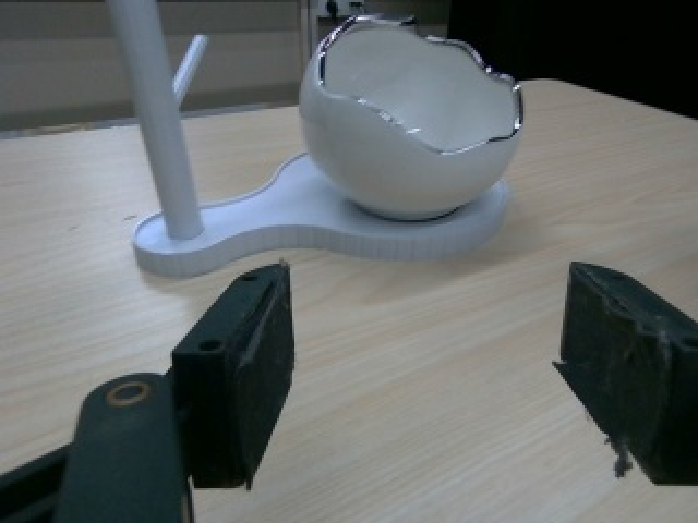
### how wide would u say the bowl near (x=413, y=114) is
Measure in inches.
4.7

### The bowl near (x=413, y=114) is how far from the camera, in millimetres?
336

